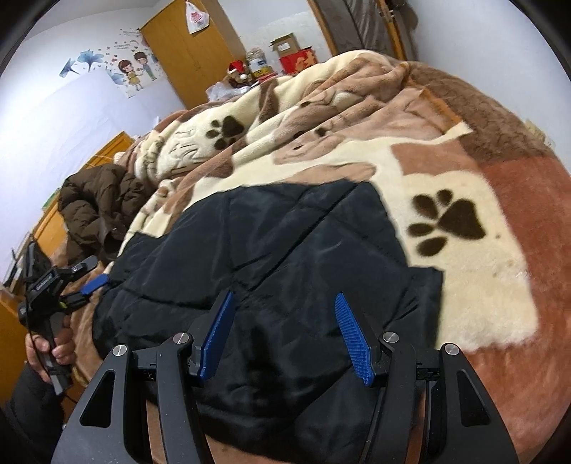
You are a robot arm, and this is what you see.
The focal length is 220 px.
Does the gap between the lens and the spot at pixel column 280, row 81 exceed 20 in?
yep

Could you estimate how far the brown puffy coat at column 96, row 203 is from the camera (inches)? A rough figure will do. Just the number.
24

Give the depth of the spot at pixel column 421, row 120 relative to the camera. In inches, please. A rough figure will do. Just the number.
15

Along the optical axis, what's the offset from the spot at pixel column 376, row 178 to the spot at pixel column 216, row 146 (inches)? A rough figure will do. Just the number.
12

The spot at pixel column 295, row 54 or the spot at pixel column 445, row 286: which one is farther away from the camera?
spot at pixel column 295, row 54

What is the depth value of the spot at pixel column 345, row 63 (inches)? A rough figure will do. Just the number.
21

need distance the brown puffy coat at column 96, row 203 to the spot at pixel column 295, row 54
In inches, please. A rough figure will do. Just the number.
93

